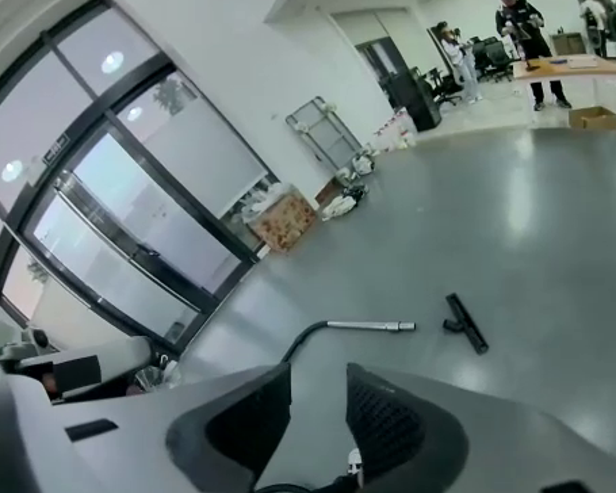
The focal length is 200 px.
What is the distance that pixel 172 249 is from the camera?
80.61 inches

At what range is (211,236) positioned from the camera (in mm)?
2250

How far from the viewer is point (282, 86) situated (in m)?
2.094

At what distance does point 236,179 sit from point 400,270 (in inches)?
81.44

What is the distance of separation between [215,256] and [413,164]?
236.3 centimetres

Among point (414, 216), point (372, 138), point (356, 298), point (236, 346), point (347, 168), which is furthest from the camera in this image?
point (372, 138)

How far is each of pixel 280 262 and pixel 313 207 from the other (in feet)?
2.645

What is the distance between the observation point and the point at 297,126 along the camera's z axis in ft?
7.178

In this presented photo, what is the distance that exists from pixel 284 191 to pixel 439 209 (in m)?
1.474

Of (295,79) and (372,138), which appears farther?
(372,138)

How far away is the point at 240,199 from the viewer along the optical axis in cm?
238.8

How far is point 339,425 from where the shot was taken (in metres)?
0.663

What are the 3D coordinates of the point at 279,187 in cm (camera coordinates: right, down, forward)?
(-30.6, -63.3, 217.7)

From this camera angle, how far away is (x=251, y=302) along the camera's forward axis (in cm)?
190.2

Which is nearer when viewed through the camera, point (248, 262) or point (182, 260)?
point (182, 260)

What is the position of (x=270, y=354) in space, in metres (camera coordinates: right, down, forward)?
(-0.256, 0.702, 1.233)

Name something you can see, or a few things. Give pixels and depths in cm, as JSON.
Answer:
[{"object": "wand", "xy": [370, 327], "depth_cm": 91.7}]

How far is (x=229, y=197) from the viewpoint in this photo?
91.49 inches
